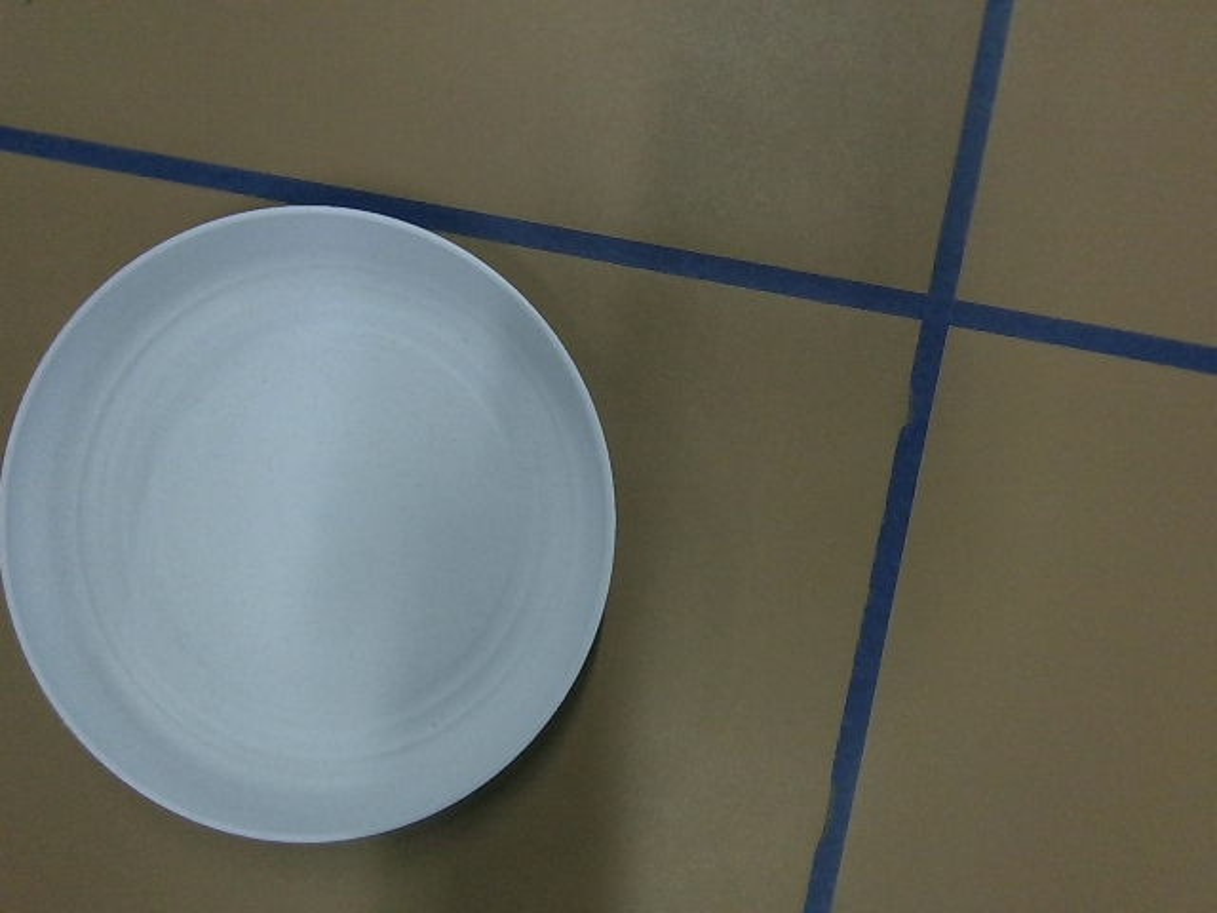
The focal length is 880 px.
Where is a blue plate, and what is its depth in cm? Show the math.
Pixel: (307, 524)
Opposite edges: (308, 208), (308, 841)
Size in the image = 841 − 208 = 633 px
Actual size ≈ 22.7 cm
Distance from the camera = focal length × actual size ÷ size in the image = 880 × 22.7 ÷ 633 = 31.6 cm
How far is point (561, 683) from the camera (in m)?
0.314
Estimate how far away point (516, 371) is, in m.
0.327
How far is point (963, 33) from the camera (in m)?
0.332
